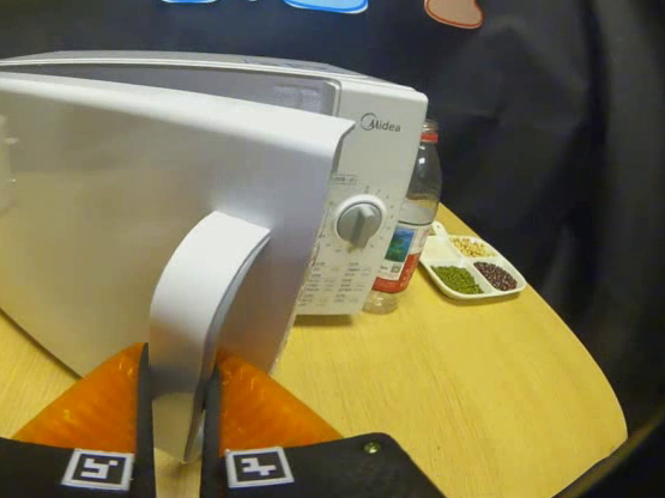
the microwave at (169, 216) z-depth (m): 0.117
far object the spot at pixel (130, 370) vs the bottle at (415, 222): bottle at (415, 222)
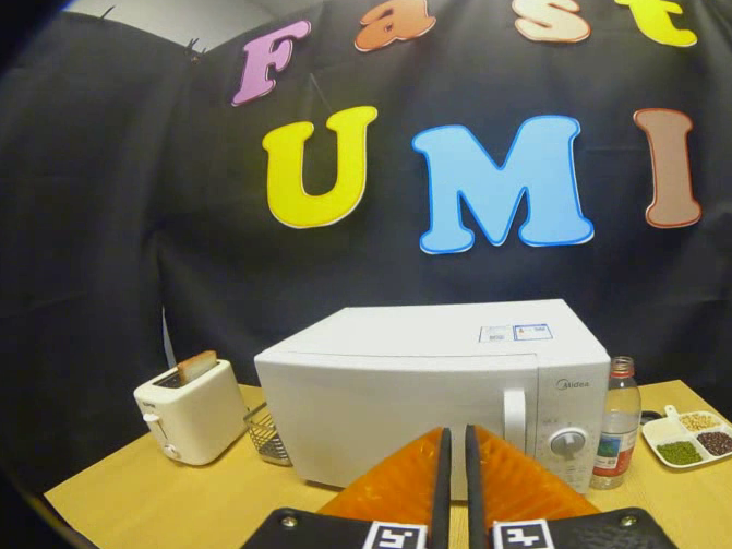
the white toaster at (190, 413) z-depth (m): 0.493
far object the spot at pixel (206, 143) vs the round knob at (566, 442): spot at pixel (206, 143)
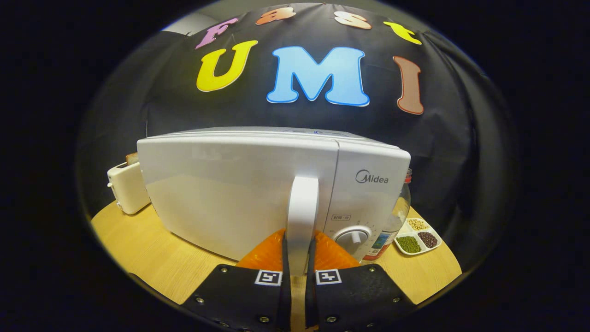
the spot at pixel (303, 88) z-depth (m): 0.429
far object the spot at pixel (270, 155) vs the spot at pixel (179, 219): spot at pixel (179, 219)
